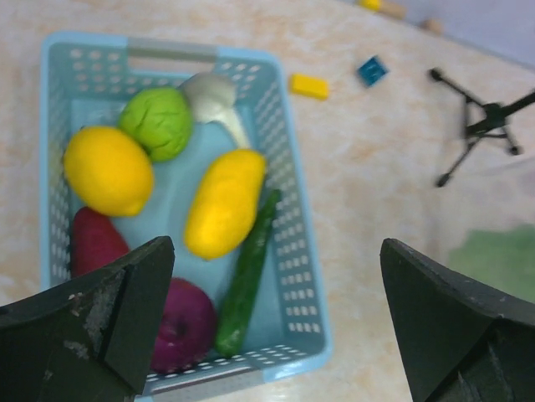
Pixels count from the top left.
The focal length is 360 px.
[request] lateral offset of the dark green cucumber located at (240, 299) from the gripper fingers?
A: right by 32 millimeters B: left by 32 millimeters
[reply] B: left by 32 millimeters
[request] I'm aiming for the lemon located at (107, 162): left or right from here?
A: left B: right
[reply] A: left
[request] Find the depth of the lemon located at (107, 162).
A: 478 millimeters B: 183 millimeters C: 295 millimeters
[reply] C: 295 millimeters
